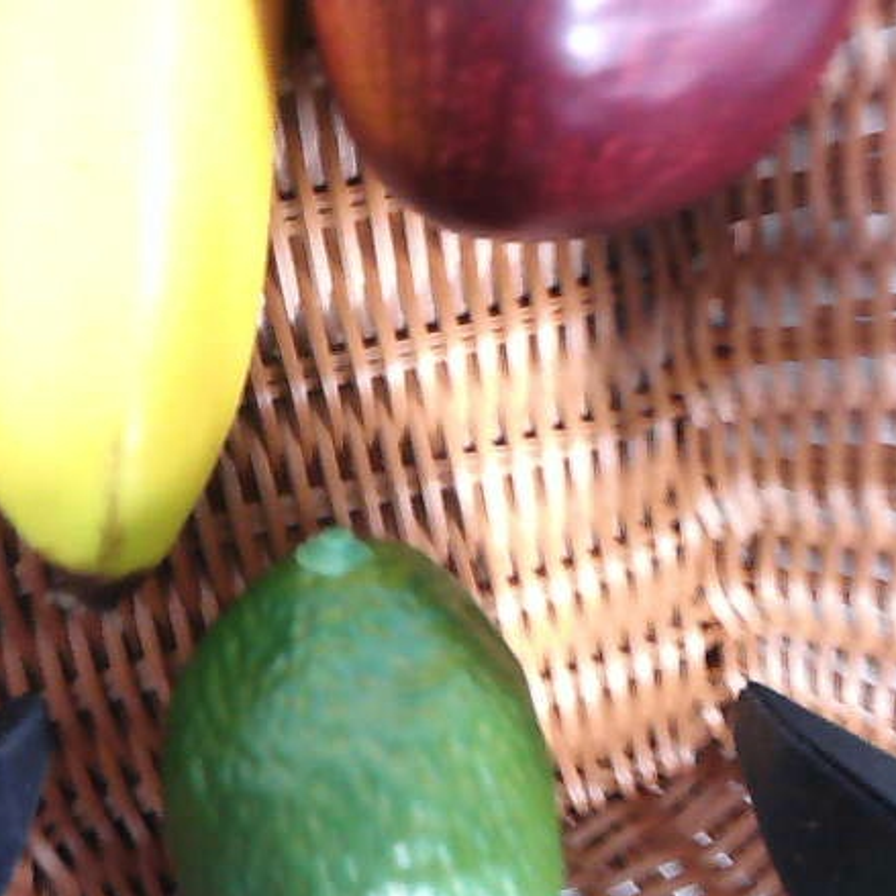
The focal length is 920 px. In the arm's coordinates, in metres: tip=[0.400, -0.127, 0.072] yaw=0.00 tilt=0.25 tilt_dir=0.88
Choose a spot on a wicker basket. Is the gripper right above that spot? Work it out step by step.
Wicker basket: at (586, 531)
Spot straight below the gripper: (404, 713)
Offset right in the image ~ 0.039 m
Offset up in the image ~ 0.015 m
Image right, in the arm's axes = (cos(yaw), sin(yaw)) = (cos(0.00), sin(0.00)) = (1.000, 0.000)
Image up, in the arm's axes = (-sin(yaw), cos(yaw)) = (0.000, 1.000)
Move = offset right * image right + offset up * image up = 0.039 * (1.000, 0.000) + 0.015 * (0.000, 1.000) = (0.039, 0.015) m
Goal = tip + move = (0.400, -0.127) + (0.039, 0.015) = (0.439, -0.112) m
Length of the move = sqrt(0.039**2 + 0.015**2) = 0.042 m
Lined up (within 0.02 m)? 0.042 >= 0.02, so no
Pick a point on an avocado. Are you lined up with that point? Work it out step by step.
Avocado: at (364, 772)
Spot straight below the gripper: (404, 713)
Offset right in the image ~ -0.007 m
Offset up in the image ~ -0.002 m
Image right, in the arm's axes = (cos(yaw), sin(yaw)) = (cos(0.00), sin(0.00)) = (1.000, 0.000)
Image up, in the arm's axes = (-sin(yaw), cos(yaw)) = (0.000, 1.000)
Move = offset right * image right + offset up * image up = -0.007 * (1.000, 0.000) + (-0.002) * (0.000, 1.000) = (-0.007, -0.002) m
Goal = tip + move = (0.400, -0.127) + (-0.007, -0.002) = (0.393, -0.129) m
Length of the move = sqrt((-0.007)**2 + (-0.002)**2) = 0.007 m
Lined up (within 0.02 m)? 0.007 < 0.02, so yes
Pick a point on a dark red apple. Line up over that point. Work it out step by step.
Dark red apple: at (578, 92)
Spot straight below the gripper: (404, 713)
Offset right in the image ~ 0.015 m
Offset up in the image ~ 0.074 m
Image right, in the arm's axes = (cos(yaw), sin(yaw)) = (cos(0.00), sin(0.00)) = (1.000, 0.000)
Image up, in the arm's axes = (-sin(yaw), cos(yaw)) = (0.000, 1.000)
Move = offset right * image right + offset up * image up = 0.015 * (1.000, 0.000) + 0.074 * (0.000, 1.000) = (0.015, 0.074) m
Goal = tip + move = (0.400, -0.127) + (0.015, 0.074) = (0.415, -0.053) m
Length of the move = sqrt(0.015**2 + 0.074**2) = 0.076 m
Lined up before the move (within 0.02 m)? 0.076 >= 0.02, so no
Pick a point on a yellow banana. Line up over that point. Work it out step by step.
Yellow banana: at (90, 264)
Spot straight below the gripper: (404, 713)
Offset right in the image ~ -0.036 m
Offset up in the image ~ 0.057 m
Image right, in the arm's axes = (cos(yaw), sin(yaw)) = (cos(0.00), sin(0.00)) = (1.000, 0.000)
Image up, in the arm's axes = (-sin(yaw), cos(yaw)) = (0.000, 1.000)
Move = offset right * image right + offset up * image up = -0.036 * (1.000, 0.000) + 0.057 * (0.000, 1.000) = (-0.036, 0.057) m
Goal = tip + move = (0.400, -0.127) + (-0.036, 0.057) = (0.364, -0.070) m
Length of the move = sqrt((-0.036)**2 + 0.057**2) = 0.067 m
Lined up before the move (within 0.02 m)? 0.067 >= 0.02, so no
